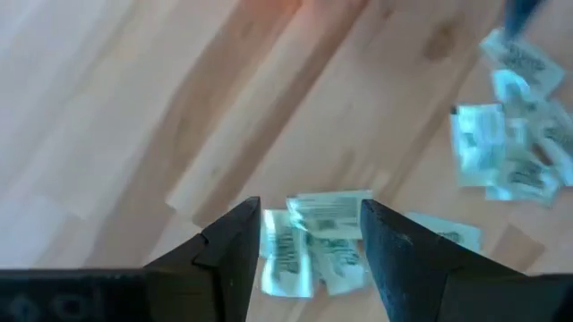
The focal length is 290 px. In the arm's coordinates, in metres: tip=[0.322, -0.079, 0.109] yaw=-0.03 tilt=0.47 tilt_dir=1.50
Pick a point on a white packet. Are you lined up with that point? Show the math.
White packet: pixel (325, 211)
Going straight down, the gripper lands at: (299, 208)
Gap right in the image ≈ 0.019 m
Gap up in the image ≈ -0.002 m
Image right, in the arm's axes = (cos(yaw), sin(yaw)) = (cos(-0.03), sin(-0.03)) = (1.000, -0.030)
Image up, in the arm's axes = (-sin(yaw), cos(yaw)) = (0.030, 1.000)
Move = gap right × image right + gap up × image up = 0.019 × (1.000, -0.030) + (-0.002) × (0.030, 1.000) = (0.019, -0.003) m
New position = tip + move = (0.322, -0.079) + (0.019, -0.003) = (0.341, -0.082) m
Distance to move = √(0.019² + (-0.003)²) = 0.019 m
Lined up (within 0.02 m)? 0.019 < 0.02, so yes
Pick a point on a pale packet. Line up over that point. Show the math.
Pale packet: pixel (476, 120)
Going straight down, the gripper lands at: (299, 208)
Gap right in the image ≈ 0.137 m
Gap up in the image ≈ 0.066 m
Image right, in the arm's axes = (cos(yaw), sin(yaw)) = (cos(-0.03), sin(-0.03)) = (1.000, -0.030)
Image up, in the arm's axes = (-sin(yaw), cos(yaw)) = (0.030, 1.000)
Move = gap right × image right + gap up × image up = 0.137 × (1.000, -0.030) + 0.066 × (0.030, 1.000) = (0.139, 0.062) m
New position = tip + move = (0.322, -0.079) + (0.139, 0.062) = (0.461, -0.017) m
Distance to move = √(0.139² + 0.062²) = 0.152 m
Lined up already (within 0.02 m)? 0.152 ≥ 0.02, so no
